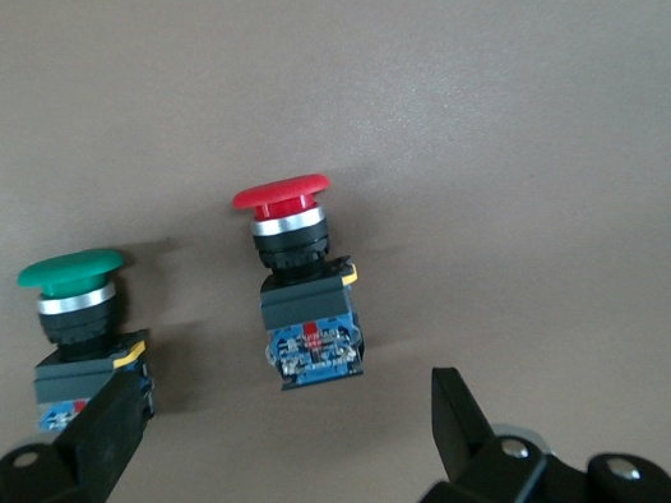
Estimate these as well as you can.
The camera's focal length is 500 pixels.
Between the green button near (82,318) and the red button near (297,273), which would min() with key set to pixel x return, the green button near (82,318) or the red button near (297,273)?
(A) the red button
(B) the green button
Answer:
(B)
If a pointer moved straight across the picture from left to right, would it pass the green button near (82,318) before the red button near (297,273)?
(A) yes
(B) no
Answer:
(A)
